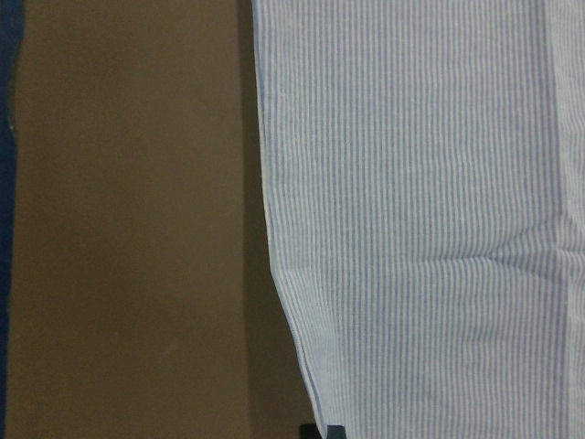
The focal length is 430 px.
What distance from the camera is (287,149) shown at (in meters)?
0.180

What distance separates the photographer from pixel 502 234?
18.5cm

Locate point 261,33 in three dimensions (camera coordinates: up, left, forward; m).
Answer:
(0.080, 0.013, 0.180)

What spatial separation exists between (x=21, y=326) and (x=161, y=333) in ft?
0.180

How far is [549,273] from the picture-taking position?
186mm

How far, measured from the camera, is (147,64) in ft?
0.579

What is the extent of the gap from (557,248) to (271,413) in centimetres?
14.2

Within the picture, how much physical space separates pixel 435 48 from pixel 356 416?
0.163 metres

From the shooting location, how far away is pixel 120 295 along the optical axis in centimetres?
17.3

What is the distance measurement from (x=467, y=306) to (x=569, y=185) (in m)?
0.072

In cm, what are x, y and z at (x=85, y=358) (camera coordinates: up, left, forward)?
(-5.5, 8.4, 17.1)

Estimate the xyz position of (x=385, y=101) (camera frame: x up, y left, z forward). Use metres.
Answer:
(0.052, -0.040, 0.184)

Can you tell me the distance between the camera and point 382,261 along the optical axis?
182 millimetres

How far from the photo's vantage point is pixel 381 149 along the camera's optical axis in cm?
18.4

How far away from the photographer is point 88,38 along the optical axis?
0.174 metres

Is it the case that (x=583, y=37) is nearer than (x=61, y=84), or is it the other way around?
(x=61, y=84)

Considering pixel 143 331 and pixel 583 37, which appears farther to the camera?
pixel 583 37

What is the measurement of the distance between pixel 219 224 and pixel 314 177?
45 mm

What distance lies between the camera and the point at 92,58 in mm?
174
